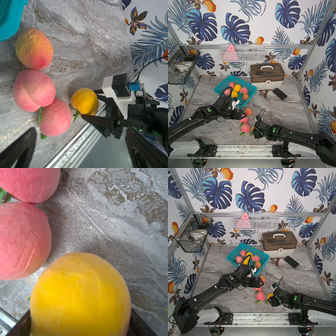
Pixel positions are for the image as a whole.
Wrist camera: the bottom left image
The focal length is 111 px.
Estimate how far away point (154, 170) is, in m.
0.12
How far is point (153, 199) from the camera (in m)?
0.12
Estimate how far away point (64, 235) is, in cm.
14.3
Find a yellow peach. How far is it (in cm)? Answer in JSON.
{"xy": [80, 299], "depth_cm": 6.6}
